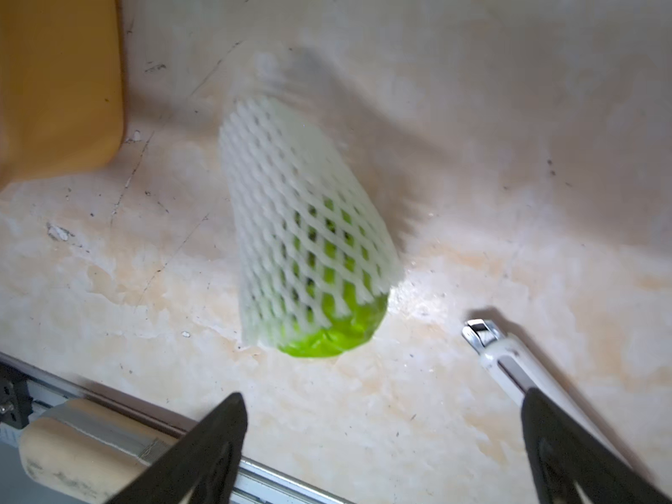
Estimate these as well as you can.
### Quick one: depth of the green custard apple seen at (x=339, y=339)? Round it.
Approximately 12 centimetres

### Could you work out how far sideways the hand must move to line up with the green custard apple seen at (x=339, y=339)? Round it.
2 centimetres left

